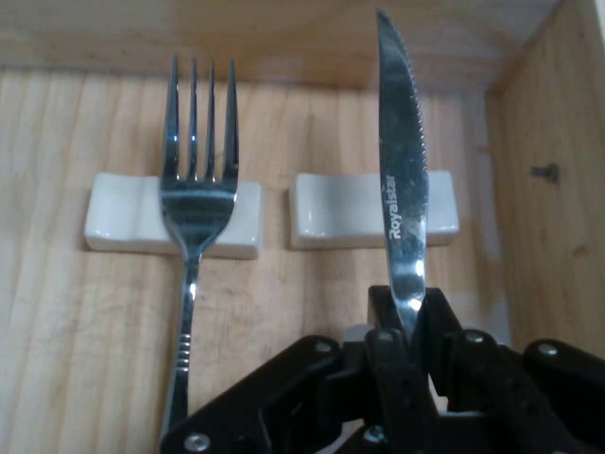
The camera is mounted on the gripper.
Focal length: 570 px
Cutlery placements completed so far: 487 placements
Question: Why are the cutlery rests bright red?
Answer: They aren't red; they're white.

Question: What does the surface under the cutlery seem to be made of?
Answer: It seems to be made of light-coloured wood.

Question: Can you tell how far pixel <544, 218> is from the camera in centimetres?
Answer: 23.8 centimeters

Question: Can you tell how far the steel fork at <198, 203> is from the camera in centimetres?
Answer: 23.4 centimeters

Question: Tell me the depth offset from the knife at <403, 180> to pixel <102, 66>. Use centimetres.
Answer: 9.7 centimeters

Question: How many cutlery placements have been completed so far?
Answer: 487 placements

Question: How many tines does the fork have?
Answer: The fork has four tines.

Question: Measure how far pixel <102, 66> and the steel fork at <198, 203> are from each other. Use centimetres.
Answer: 9.6 centimeters

